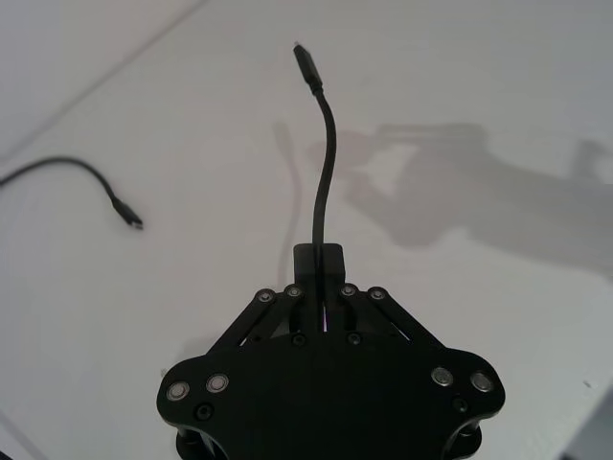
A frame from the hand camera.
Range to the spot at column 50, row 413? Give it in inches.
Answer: 8.7 in
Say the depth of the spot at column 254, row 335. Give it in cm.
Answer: 12.7 cm
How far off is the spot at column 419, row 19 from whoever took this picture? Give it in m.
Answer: 0.386 m
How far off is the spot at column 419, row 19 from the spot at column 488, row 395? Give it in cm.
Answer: 39.6 cm
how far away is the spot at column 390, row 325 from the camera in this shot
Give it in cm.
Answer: 13.2 cm
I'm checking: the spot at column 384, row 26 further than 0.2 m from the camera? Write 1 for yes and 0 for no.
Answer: 1
